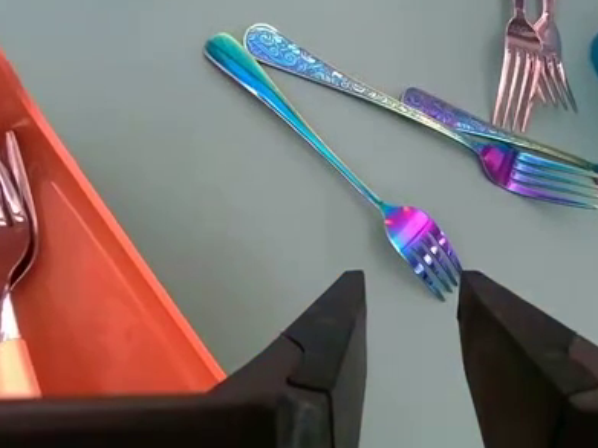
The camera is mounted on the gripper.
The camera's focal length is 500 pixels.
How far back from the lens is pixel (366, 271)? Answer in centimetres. Its depth is about 24.7 centimetres.
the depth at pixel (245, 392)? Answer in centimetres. Its depth is about 6.0 centimetres.
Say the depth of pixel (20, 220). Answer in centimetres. The camera is 21.7 centimetres from pixel (20, 220).
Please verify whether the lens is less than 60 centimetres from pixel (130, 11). yep
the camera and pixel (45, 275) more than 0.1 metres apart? yep
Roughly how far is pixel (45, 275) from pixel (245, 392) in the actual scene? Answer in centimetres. Close to 19.3 centimetres.
